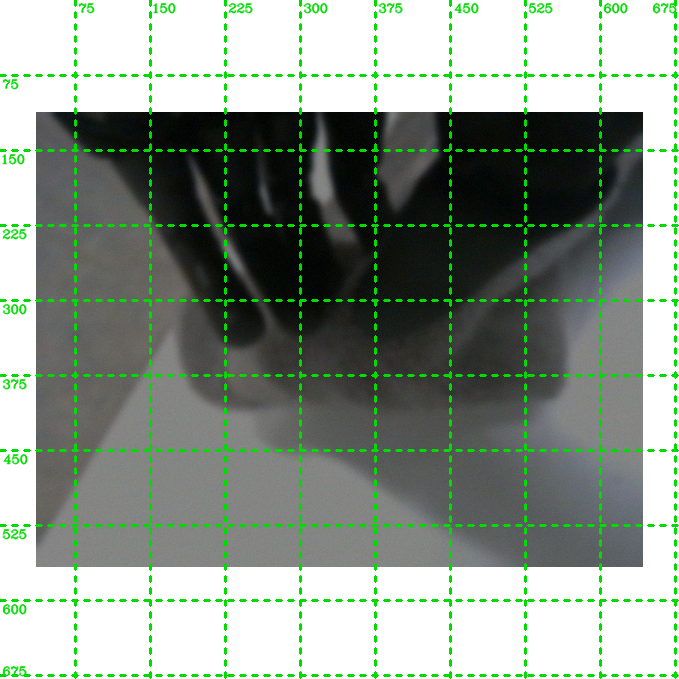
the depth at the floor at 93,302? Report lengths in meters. 0.504
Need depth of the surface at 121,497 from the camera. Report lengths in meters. 0.417
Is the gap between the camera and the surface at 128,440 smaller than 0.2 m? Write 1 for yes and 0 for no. 0
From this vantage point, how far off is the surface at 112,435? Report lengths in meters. 0.509
